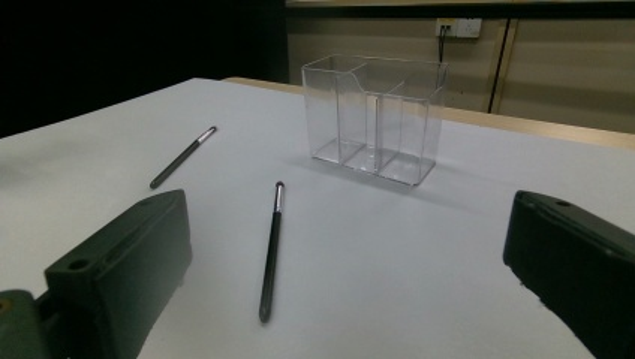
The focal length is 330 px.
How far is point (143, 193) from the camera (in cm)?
33.2
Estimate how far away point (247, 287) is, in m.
0.221
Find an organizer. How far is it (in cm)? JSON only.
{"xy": [373, 97], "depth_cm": 28.5}
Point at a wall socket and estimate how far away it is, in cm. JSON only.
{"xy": [462, 27], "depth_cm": 131.4}
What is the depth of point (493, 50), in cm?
131.5
